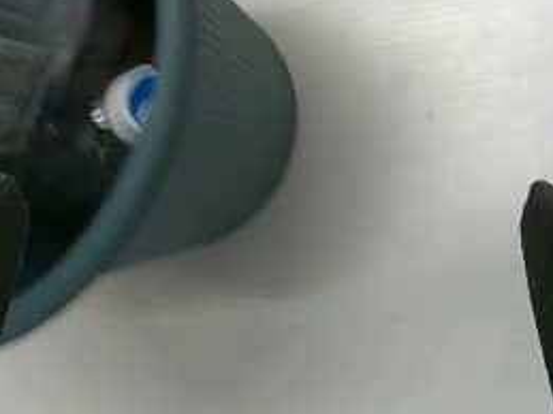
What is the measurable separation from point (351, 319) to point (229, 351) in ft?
0.266

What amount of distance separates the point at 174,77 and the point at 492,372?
0.288m

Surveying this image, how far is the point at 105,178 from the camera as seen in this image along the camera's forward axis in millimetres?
371

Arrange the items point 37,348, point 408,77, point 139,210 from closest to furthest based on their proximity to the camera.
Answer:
point 139,210 < point 408,77 < point 37,348

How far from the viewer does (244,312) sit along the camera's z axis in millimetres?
535

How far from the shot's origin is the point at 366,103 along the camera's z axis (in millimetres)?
514

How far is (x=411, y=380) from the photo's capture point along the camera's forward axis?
0.501 m

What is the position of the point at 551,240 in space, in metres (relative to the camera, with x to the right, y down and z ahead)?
(0.044, 0.005, 0.132)

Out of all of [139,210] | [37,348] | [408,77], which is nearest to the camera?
[139,210]

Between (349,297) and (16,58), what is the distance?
0.261m

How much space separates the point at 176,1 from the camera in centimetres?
28.9

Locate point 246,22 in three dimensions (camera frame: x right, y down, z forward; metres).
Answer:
(-0.016, -0.096, 0.430)

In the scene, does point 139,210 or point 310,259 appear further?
point 310,259

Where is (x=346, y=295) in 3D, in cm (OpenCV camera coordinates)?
(4.3, 5.2, 51.5)

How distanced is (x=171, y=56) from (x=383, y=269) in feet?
0.840

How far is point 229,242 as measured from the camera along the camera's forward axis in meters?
0.538

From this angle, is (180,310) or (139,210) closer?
(139,210)

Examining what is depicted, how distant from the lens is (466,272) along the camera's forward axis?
49.2cm

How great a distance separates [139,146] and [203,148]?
62mm

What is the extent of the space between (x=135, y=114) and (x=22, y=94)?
4.9cm

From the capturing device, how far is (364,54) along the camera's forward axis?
0.516 metres

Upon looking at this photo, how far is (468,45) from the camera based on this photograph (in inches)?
19.49
